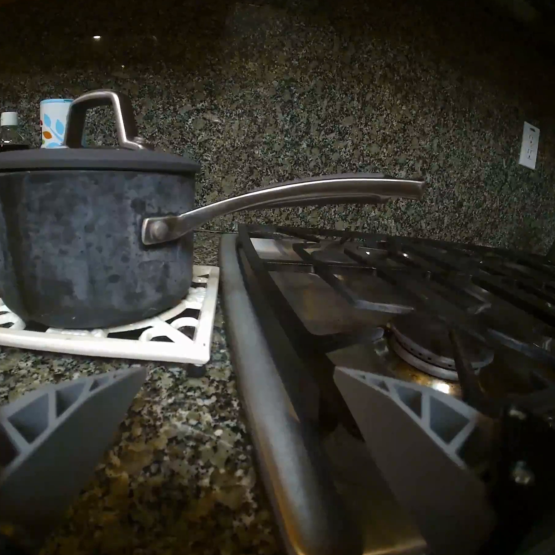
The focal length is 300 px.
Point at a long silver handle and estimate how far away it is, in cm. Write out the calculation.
Pixel: (336, 188)
Edge pixels: (142, 226), (412, 180)
Size in the image = √((412 − 142)² + (226 − 180)²) = 274 px
True size ≈ 15.8 cm
Distance from the camera = focal length × true size ÷ size in the image = 300 × 15.8 ÷ 274 = 17.3 cm
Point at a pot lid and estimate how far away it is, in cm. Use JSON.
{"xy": [83, 158], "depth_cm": 13.8}
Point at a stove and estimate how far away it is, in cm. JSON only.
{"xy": [352, 316], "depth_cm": 23.1}
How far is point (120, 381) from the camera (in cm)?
9.5
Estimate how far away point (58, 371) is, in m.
0.17
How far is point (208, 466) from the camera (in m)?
0.13
